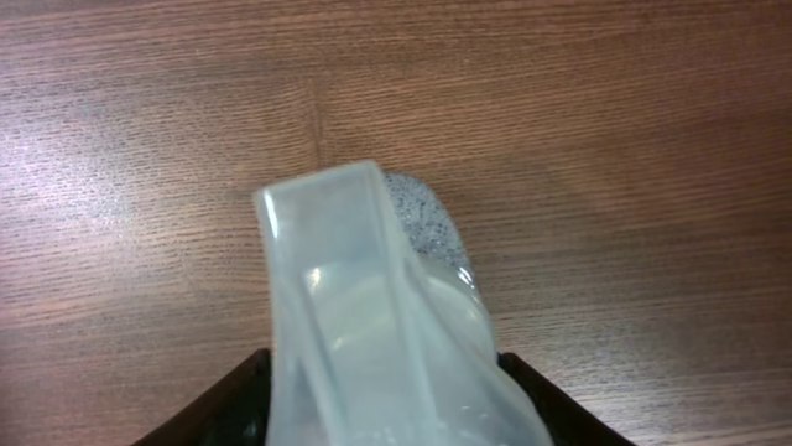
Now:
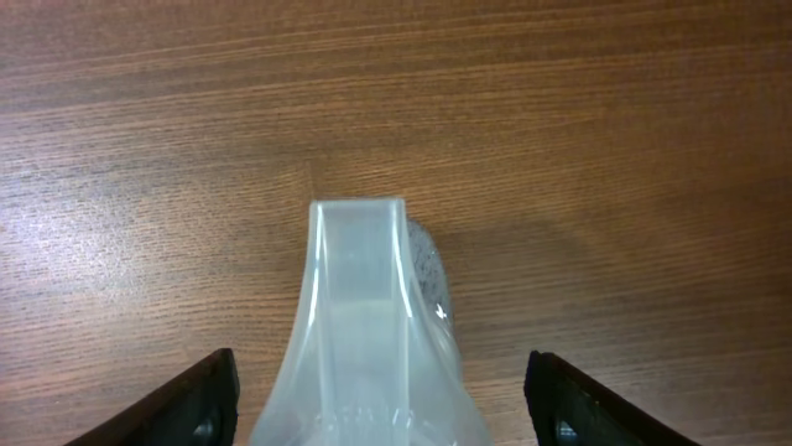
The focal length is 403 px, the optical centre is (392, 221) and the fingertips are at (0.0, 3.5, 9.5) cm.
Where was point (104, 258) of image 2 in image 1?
[96, 183]
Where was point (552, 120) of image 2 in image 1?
[579, 34]
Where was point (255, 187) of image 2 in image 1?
[253, 107]
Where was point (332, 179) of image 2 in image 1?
[336, 98]
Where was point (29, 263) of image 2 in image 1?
[17, 188]
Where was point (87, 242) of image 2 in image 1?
[76, 166]
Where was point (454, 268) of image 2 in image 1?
[467, 196]
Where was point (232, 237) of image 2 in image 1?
[230, 161]
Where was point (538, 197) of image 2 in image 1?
[561, 120]
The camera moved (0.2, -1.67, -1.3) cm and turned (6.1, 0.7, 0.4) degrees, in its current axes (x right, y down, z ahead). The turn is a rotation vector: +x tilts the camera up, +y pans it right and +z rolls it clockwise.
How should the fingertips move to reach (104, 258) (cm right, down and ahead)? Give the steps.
Same point in image 1: (96, 183)
Lens distortion: small
With the camera's turn undone = (96, 183) rotated by (-6.1, -0.7, -0.4) degrees = (89, 228)
Parallax in y = 228 - 258 = -30 px
Pixels from centre = 228 - 221 = 7 px
Depth = (focal length * move down - pixels from centre * move ahead) / parallax = (403 * (-1.67) - 7 * (-1.3)) / (-30) = (-673.01 - (-9.1)) / (-30) = -663.91 / (-30) = 22.1 cm
Right of the camera ~ -16.0 cm
Down from the camera ~ 2.0 cm
From the fingertips = (right, down, depth) - fingertips = (-16.0, 2.0, 22.1) - (0.0, 3.5, 9.5) = (-16.0, -1.5, 12.6) cm
Would the fingertips close on that exact spot? no
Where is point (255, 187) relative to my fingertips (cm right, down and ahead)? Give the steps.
Same point in image 1: (253, 107)
Lens distortion: small
With the camera's turn undone = (253, 107) rotated by (-6.1, -0.7, -0.4) degrees = (250, 153)
Parallax in y = 153 - 187 = -34 px
Pixels from centre = 153 - 221 = -68 px
Depth = (focal length * move down - pixels from centre * move ahead) / parallax = (403 * (-1.67) - (-68) * (-1.3)) / (-34) = (-673.01 - 88.4) / (-34) = -761.41 / (-34) = 22.4 cm
Right of the camera = (x - centre x) * depth / focal length = (255 - 392) * 22.4 / 403 = -7.6 cm
Down from the camera = (y - centre y) * depth / focal length = (187 - 221) * 22.4 / 403 = -1.9 cm
From the fingertips = (right, down, depth) - fingertips = (-7.6, -1.9, 22.4) - (0.0, 3.5, 9.5) = (-7.6, -5.4, 12.9) cm
Would the fingertips close on that exact spot? no
